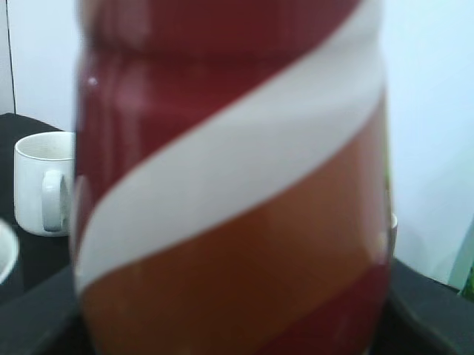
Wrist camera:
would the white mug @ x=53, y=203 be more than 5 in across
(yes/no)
No.
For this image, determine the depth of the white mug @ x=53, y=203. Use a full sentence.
The camera is separated from the white mug @ x=53, y=203 by 32.8 cm.
